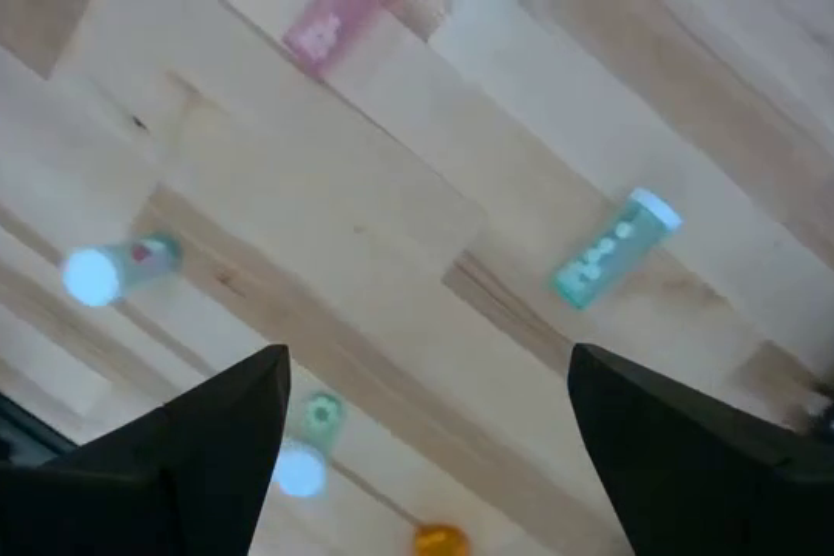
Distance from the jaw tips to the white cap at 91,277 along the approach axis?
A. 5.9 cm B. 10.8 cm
B
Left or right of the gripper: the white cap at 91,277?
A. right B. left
B
